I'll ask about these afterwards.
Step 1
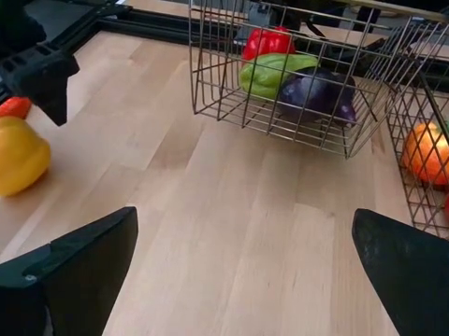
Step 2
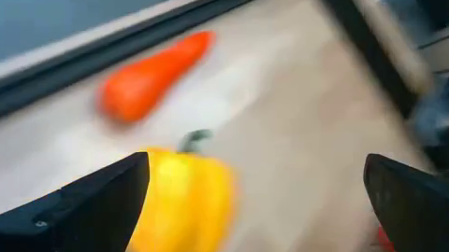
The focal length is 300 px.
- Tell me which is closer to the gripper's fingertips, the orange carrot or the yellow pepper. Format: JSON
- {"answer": "yellow pepper"}
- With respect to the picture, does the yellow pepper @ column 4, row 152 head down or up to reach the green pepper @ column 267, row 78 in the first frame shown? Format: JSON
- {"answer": "up"}
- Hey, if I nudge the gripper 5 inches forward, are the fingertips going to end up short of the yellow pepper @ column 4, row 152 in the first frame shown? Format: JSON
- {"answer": true}
